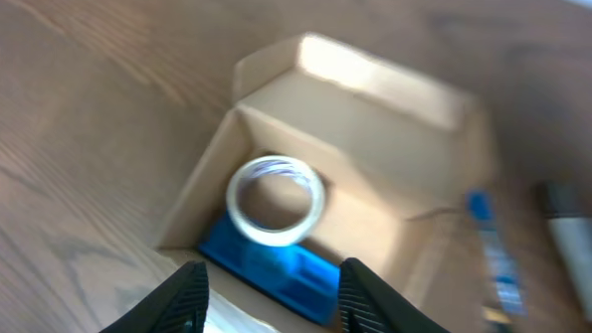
Q1. How far is the tape roll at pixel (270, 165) from where the fingertips are?
1) 0.98 meters
2) 0.50 meters
3) 0.25 meters
A1. 3

Q2. Compared with the jaws, is the blue plastic block at pixel (284, 270) on the left or the right?
1) right
2) left
A2. 1

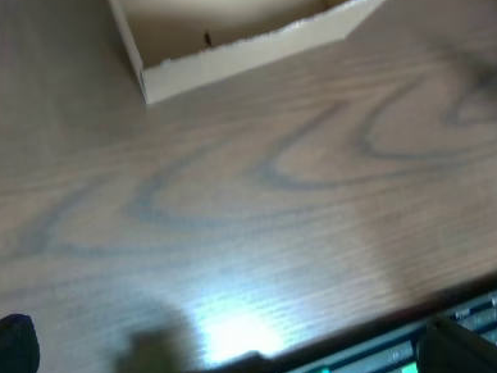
Q3. How far is the box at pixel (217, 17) from where the fingertips are?
1) 0.33 meters
2) 0.59 meters
A3. 1

